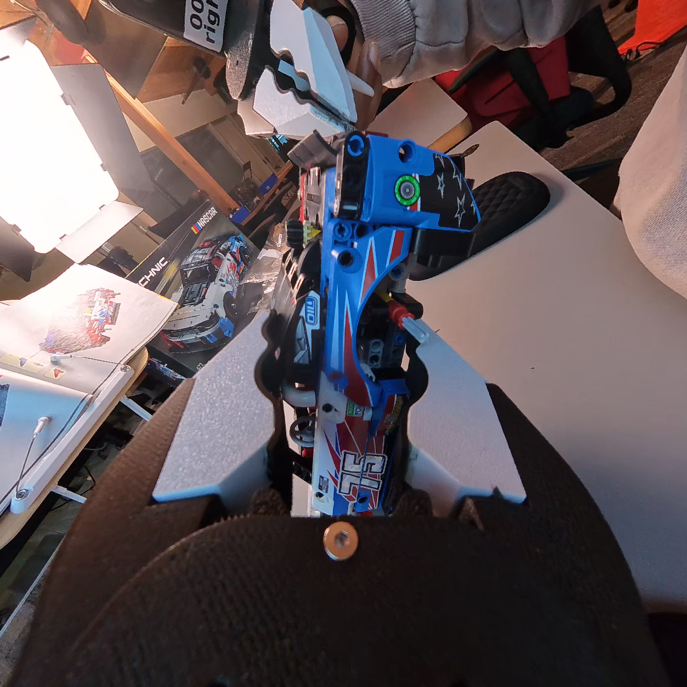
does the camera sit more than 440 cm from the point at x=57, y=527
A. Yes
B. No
B

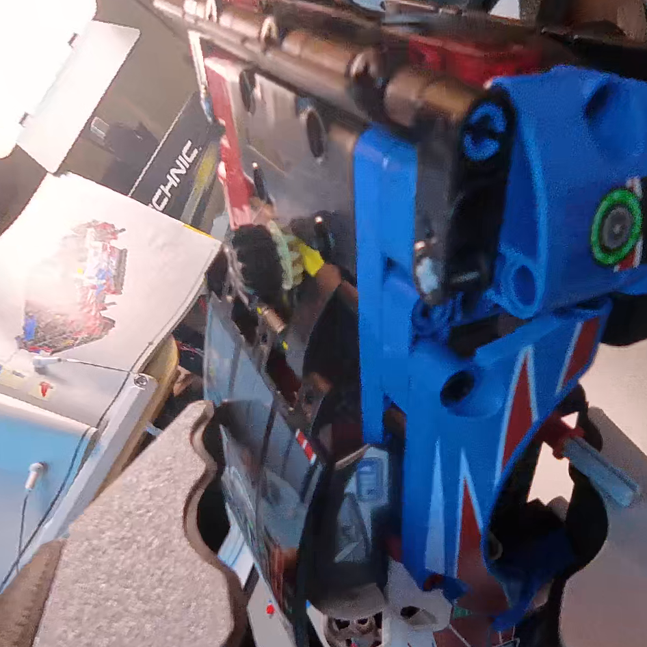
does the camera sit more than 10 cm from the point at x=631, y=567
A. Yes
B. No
B

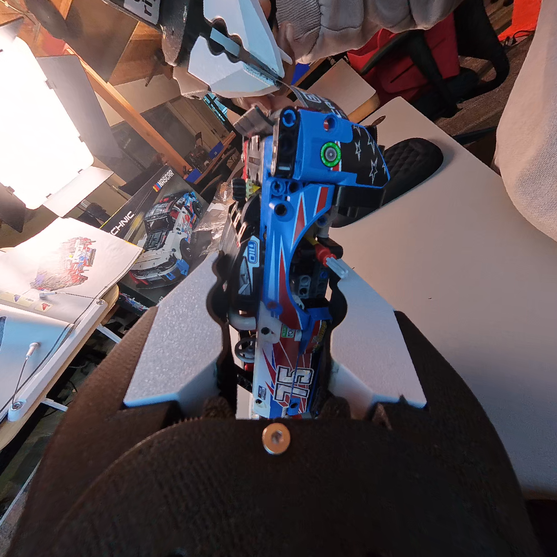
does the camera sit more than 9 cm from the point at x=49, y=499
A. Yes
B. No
B

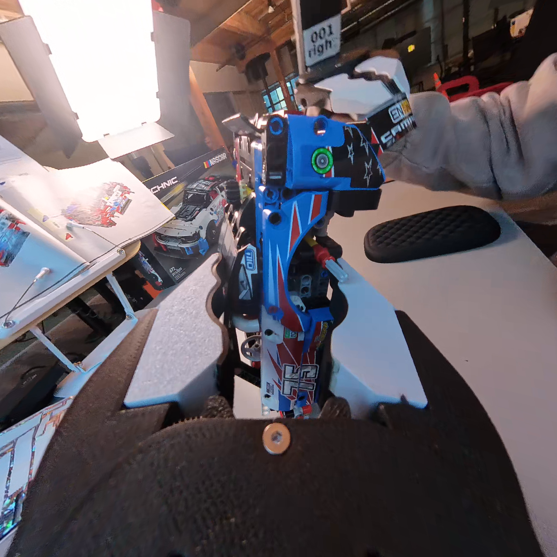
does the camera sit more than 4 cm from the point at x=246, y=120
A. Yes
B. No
A

